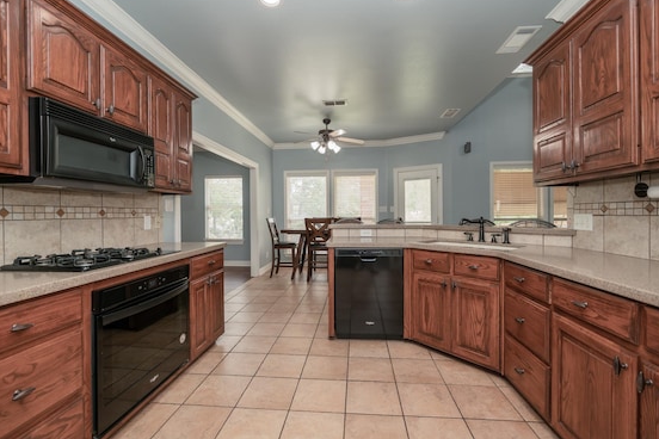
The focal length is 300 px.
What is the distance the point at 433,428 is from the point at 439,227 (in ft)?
5.79

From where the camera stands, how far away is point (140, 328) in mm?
1672

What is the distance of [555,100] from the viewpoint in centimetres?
181

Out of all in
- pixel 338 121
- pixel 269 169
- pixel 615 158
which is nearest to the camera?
pixel 615 158

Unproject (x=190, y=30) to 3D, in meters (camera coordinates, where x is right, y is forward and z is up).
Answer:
(-1.10, 2.46, 1.51)

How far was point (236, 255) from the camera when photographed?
6.67 metres

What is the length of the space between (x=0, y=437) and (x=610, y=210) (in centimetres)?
302

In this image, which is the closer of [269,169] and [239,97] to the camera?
[239,97]

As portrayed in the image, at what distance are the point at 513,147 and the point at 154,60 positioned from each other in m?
5.29

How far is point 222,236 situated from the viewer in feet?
21.9

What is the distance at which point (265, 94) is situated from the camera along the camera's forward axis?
3.83 m

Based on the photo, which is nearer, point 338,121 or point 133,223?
point 133,223

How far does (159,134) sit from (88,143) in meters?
0.70

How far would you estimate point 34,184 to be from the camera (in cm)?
148

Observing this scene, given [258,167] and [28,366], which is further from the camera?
[258,167]

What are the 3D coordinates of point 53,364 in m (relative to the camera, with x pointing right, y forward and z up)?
(-1.07, 1.22, -0.56)

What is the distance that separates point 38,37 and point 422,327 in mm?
2899

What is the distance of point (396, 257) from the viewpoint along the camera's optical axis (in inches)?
101

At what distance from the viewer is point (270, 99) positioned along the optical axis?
3994mm

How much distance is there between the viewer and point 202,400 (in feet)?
6.09

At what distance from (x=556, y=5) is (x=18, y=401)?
144 inches

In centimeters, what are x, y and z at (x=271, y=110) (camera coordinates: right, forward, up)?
(-83, 442, 158)

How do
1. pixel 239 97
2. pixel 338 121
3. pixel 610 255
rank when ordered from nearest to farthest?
pixel 610 255 → pixel 239 97 → pixel 338 121
